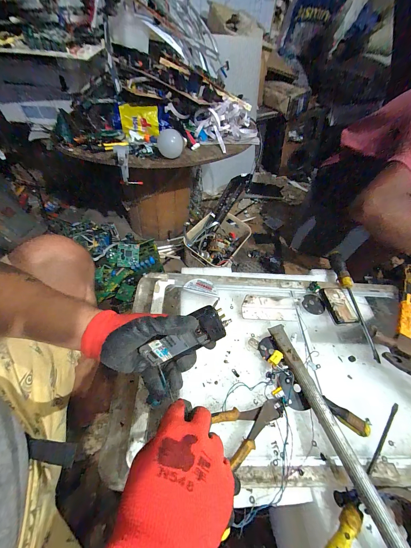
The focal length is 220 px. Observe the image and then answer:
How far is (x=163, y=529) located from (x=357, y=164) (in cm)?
104.7

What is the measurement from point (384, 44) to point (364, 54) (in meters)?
0.116

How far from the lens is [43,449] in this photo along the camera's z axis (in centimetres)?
26.2

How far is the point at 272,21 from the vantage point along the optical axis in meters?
1.539

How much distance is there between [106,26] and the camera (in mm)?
534

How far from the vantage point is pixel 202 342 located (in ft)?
1.051

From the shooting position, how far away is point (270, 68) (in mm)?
1304

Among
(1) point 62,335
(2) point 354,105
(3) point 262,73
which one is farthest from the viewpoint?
(2) point 354,105

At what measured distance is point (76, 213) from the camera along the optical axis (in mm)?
1179

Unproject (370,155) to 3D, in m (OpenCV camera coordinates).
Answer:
(0.561, -0.405, 0.749)

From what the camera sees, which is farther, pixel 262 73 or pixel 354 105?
pixel 354 105

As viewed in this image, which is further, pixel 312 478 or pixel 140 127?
pixel 140 127

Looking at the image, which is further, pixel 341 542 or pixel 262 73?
pixel 262 73

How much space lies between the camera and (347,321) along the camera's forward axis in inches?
19.84

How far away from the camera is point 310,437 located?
377mm

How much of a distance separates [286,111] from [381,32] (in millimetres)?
719

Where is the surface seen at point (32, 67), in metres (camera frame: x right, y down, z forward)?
(-0.407, -0.487, 0.520)

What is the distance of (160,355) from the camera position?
31.3 centimetres

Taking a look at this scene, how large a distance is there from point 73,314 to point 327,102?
1.931 metres

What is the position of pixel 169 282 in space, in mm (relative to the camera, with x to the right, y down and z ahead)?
(-91, 22, 549)

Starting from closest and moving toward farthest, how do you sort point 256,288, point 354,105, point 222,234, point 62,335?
1. point 62,335
2. point 256,288
3. point 222,234
4. point 354,105

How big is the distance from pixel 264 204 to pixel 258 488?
4.238 ft

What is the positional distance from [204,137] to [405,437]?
2.705 ft
